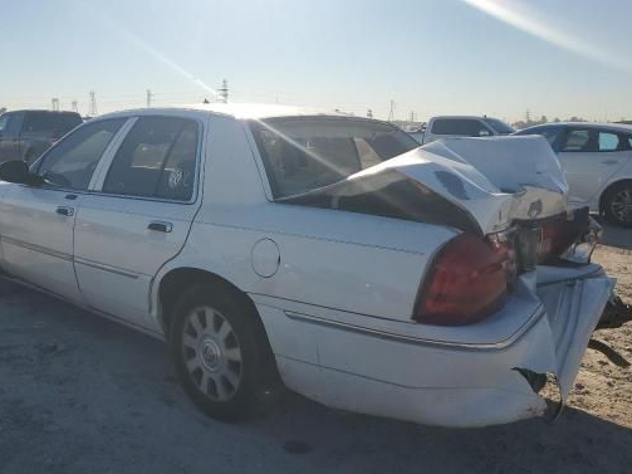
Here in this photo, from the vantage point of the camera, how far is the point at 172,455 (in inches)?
112

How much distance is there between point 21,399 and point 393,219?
2306mm

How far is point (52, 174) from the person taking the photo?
4.37 meters

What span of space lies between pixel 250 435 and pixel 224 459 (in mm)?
248

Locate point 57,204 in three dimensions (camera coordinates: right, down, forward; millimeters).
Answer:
(-1751, -221, 4087)

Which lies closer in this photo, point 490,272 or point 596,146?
point 490,272

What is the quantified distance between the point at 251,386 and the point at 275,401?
18cm

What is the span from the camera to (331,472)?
109 inches

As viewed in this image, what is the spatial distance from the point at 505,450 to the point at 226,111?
226 centimetres

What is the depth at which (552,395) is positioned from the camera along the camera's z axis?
9.40 feet

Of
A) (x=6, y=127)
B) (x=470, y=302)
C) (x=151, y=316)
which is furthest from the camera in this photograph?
(x=6, y=127)

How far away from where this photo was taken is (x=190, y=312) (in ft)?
10.4

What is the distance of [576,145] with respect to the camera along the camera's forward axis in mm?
10039

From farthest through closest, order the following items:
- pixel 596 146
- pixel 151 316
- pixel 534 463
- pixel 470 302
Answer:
pixel 596 146, pixel 151 316, pixel 534 463, pixel 470 302

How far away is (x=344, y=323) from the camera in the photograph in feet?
8.34

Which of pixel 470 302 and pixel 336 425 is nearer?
pixel 470 302

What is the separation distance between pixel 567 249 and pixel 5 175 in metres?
3.78

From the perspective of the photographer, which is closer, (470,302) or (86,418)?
(470,302)

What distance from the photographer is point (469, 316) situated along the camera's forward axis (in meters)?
2.41

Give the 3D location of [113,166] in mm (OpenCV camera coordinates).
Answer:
(-1281, -446, 3843)

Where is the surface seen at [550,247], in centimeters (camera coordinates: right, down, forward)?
(125, 5, 334)

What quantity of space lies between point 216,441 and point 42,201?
2.29m

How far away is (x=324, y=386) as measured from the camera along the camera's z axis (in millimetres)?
2691
